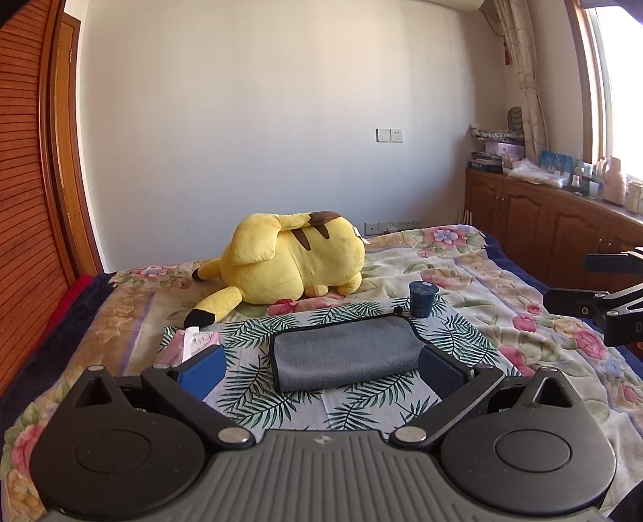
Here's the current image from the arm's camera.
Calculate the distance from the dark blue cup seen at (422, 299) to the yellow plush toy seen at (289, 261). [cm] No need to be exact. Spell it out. thirty-three centimetres
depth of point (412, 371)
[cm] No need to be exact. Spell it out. forty-nine centimetres
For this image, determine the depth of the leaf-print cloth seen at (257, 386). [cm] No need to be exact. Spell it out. forty-seven centimetres
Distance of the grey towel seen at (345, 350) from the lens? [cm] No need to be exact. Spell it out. fifty-four centimetres
